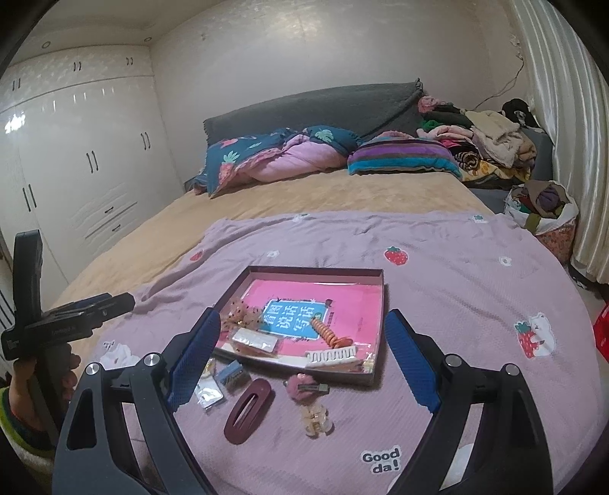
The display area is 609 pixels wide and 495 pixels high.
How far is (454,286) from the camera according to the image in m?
0.38

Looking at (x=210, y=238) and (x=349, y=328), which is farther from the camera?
(x=210, y=238)

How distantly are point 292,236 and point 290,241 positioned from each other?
3.3 centimetres

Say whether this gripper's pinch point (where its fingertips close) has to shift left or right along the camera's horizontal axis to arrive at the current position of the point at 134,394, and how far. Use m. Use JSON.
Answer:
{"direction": "left", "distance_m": 0.057}

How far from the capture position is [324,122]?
183.4 cm

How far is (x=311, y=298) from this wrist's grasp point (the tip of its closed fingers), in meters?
0.33

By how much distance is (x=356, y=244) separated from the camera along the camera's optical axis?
1.901ft

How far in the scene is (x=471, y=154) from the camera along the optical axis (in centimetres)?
116.8

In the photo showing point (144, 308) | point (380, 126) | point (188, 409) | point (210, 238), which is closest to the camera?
point (188, 409)

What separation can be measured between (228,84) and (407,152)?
6.723 ft

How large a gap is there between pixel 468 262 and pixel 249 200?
1016 millimetres

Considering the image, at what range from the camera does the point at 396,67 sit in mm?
1519

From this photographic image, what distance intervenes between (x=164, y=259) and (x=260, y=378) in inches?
26.22

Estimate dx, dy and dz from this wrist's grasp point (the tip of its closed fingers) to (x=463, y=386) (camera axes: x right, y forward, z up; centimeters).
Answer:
(5.5, -7.3, -1.1)

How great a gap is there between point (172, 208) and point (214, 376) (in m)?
1.45

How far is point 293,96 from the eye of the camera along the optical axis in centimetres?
187.0

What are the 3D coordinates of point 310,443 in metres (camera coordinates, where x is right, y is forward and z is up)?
(0.010, 0.217, -0.241)

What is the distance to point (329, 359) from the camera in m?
0.29

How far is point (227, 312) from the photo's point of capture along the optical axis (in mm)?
450

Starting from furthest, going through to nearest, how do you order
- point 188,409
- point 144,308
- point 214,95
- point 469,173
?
point 214,95, point 469,173, point 144,308, point 188,409

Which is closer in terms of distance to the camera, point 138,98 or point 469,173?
point 469,173

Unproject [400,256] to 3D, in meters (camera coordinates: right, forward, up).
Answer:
(0.225, 0.501, -0.013)

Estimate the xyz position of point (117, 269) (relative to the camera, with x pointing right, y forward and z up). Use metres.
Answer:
(-0.806, 0.781, -0.081)

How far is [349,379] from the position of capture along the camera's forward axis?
271 mm

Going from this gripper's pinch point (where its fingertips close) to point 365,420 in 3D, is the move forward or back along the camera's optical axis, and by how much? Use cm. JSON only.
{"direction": "forward", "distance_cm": 10.0}

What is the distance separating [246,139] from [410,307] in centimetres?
152.5

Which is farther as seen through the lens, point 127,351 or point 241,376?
point 127,351
